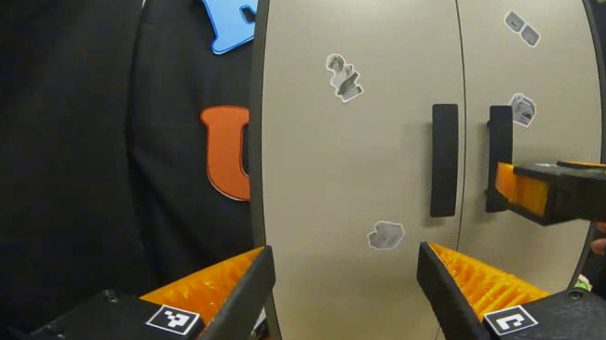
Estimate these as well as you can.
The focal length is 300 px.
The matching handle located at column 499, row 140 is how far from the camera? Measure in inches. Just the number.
10.8
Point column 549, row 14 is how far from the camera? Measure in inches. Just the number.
9.9
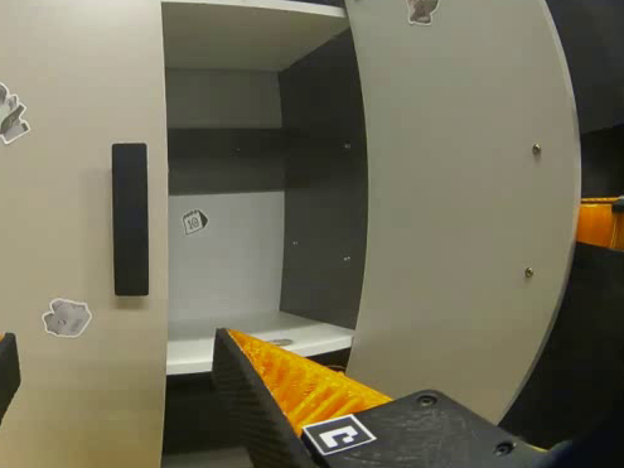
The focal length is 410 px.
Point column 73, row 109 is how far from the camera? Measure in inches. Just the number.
11.0
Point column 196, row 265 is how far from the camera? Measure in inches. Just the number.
25.4
